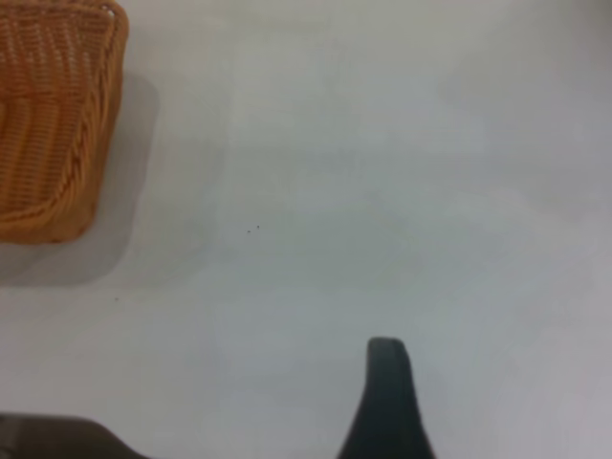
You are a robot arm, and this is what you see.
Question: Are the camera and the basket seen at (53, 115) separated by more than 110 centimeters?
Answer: Nope

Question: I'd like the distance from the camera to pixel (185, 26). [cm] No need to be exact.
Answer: The depth is 54 centimeters.

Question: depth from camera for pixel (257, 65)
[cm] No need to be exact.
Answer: Pixel (257, 65) sits about 53 centimeters away.

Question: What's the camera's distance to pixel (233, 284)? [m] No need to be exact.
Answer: 0.43 meters from the camera.

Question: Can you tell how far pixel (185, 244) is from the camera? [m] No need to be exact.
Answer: Its depth is about 0.45 meters.

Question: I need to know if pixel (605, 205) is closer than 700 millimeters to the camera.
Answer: Yep

